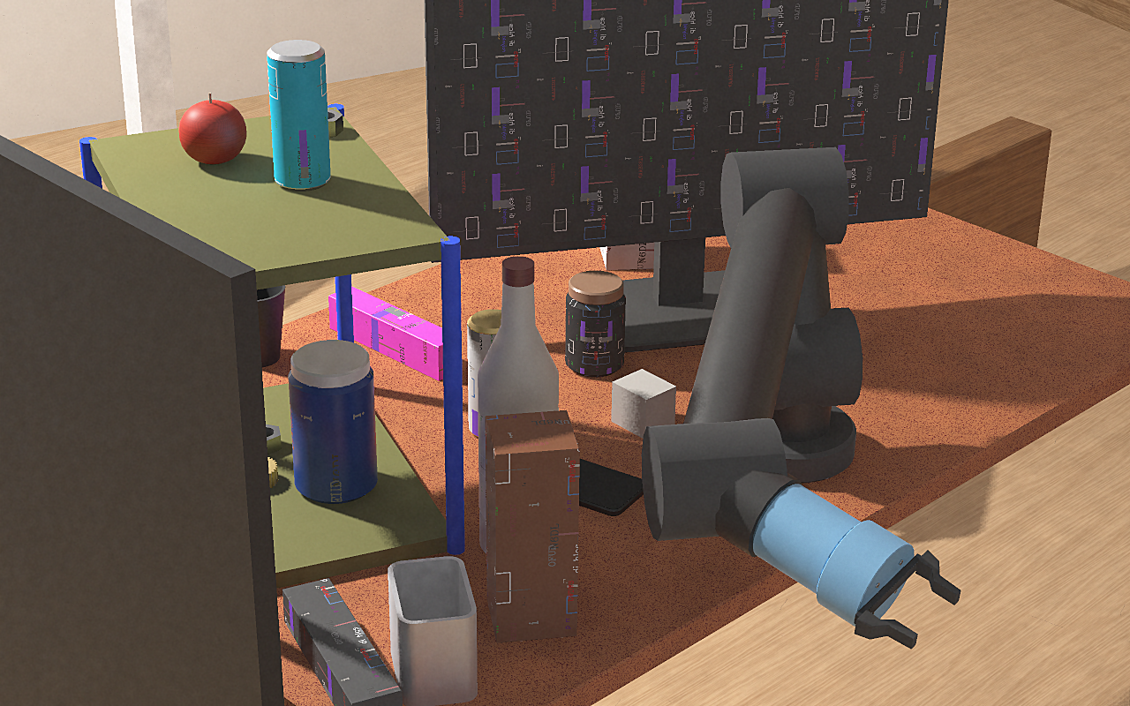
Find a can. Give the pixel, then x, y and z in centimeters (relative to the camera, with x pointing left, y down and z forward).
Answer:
[298,115], at (24.5, -21.9, 190.9)

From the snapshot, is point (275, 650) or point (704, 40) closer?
point (275, 650)

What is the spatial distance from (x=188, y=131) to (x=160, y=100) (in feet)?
6.284

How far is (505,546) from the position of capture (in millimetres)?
1827

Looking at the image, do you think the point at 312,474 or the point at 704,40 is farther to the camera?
the point at 704,40

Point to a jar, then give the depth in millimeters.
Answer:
[595, 324], 2285 millimeters

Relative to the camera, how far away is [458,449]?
1948mm

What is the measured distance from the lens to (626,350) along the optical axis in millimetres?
2374

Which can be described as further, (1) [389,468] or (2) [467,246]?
(2) [467,246]

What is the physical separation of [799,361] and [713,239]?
598 mm

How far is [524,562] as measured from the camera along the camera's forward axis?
1.838 meters

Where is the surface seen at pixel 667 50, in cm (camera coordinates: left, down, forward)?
(-11.4, -33.6, 230.1)

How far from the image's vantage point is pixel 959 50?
580.1 centimetres

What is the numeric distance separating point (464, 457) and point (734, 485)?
1.495 ft

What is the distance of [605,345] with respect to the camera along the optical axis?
229.9 centimetres

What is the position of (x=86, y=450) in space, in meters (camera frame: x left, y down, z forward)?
(0.370, 0.075, 1.600)

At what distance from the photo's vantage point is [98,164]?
2023 mm

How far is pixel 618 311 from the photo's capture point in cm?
229.0

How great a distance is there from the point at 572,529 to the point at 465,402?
46.5 centimetres
